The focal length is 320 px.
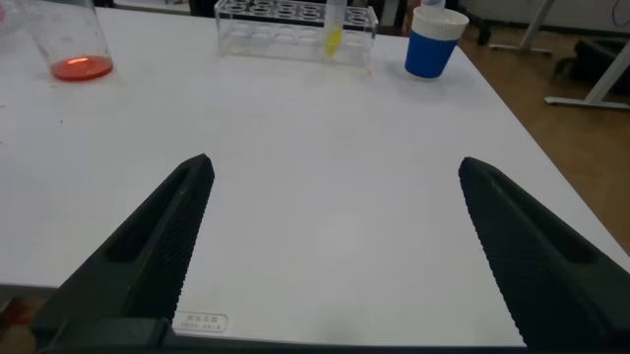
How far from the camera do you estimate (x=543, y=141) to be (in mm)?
1739

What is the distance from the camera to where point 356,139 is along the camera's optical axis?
1.219 feet

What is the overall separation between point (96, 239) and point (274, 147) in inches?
7.15

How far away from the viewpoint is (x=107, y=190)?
0.931ft

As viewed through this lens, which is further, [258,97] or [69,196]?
[258,97]

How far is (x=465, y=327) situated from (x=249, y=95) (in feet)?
1.149

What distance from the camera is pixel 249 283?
0.231 m

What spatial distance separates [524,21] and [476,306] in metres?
4.009

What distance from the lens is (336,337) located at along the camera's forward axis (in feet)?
0.681

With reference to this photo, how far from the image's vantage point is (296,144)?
354 mm

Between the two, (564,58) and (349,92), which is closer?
(349,92)

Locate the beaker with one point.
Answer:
(74,39)

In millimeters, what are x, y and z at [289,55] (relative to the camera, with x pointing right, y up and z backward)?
(-37, 201, -514)

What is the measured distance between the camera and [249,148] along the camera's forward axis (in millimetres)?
342

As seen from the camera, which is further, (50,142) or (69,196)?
(50,142)

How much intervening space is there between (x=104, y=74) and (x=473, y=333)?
511mm

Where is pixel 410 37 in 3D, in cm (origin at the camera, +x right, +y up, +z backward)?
(14.8, 21.5, -47.9)

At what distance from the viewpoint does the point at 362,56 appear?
0.517 m
